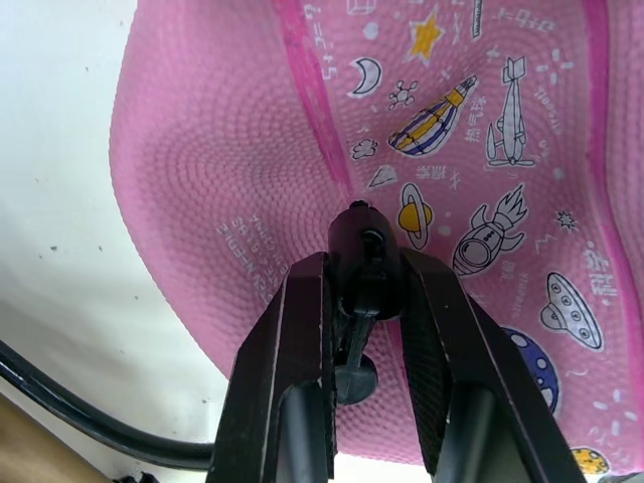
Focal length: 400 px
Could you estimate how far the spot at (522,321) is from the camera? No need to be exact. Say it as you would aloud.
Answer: ten centimetres
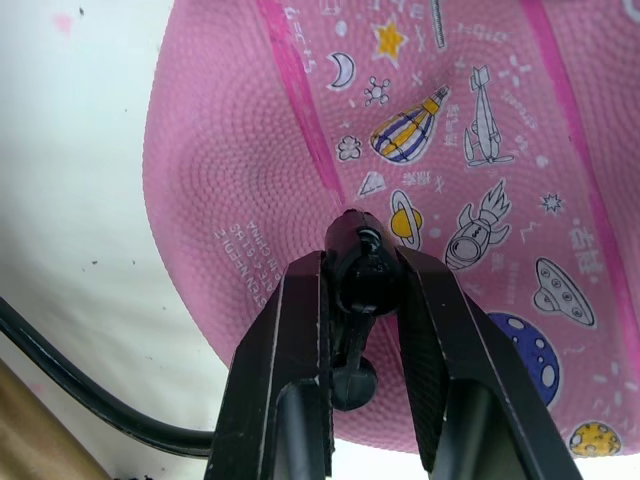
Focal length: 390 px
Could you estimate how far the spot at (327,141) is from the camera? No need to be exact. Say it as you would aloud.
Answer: eleven centimetres
